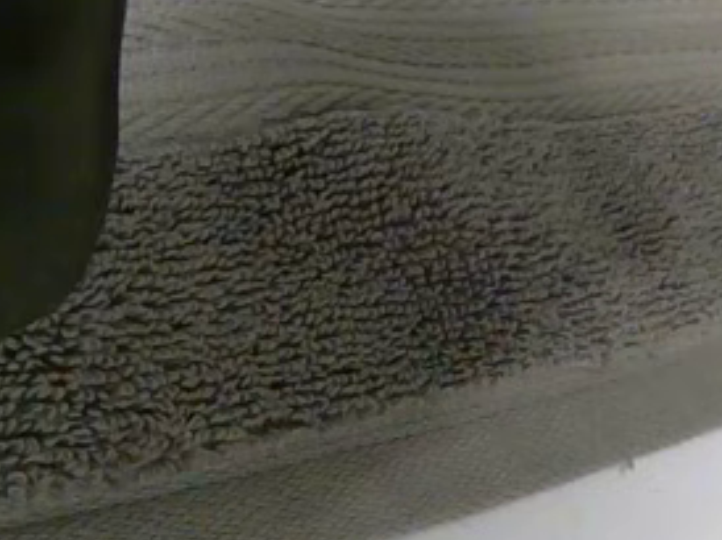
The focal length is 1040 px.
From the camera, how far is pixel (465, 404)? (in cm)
It's about 18.5 centimetres away.

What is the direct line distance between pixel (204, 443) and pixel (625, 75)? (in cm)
Close to 13.1 centimetres.

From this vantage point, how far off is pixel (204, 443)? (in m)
Its depth is about 0.166 metres.

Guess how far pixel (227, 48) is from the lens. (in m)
I'd estimate 0.197 metres.

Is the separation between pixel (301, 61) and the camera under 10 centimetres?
no

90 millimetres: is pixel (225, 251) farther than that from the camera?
yes

